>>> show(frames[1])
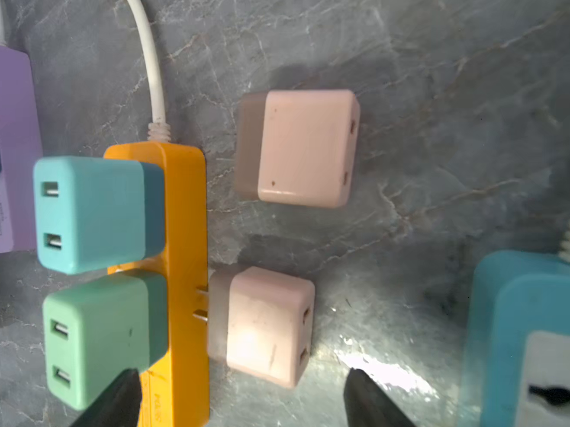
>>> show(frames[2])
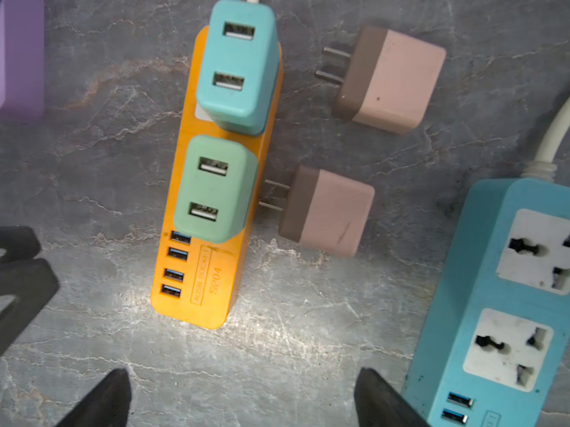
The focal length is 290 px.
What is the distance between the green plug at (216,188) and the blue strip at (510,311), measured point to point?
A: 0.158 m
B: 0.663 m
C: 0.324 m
A
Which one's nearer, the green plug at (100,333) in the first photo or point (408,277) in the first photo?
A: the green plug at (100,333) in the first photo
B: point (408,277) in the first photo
A
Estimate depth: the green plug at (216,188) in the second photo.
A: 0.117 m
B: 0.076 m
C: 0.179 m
A
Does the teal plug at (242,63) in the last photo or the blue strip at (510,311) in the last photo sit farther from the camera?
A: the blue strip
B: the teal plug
A
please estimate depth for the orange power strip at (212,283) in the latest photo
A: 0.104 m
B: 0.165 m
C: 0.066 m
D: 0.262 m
B
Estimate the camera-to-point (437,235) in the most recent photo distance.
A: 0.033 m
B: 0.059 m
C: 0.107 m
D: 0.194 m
D
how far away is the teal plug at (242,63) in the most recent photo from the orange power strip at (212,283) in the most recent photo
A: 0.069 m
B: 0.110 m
B
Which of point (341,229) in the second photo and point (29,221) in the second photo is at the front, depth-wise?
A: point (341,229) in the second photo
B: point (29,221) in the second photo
A
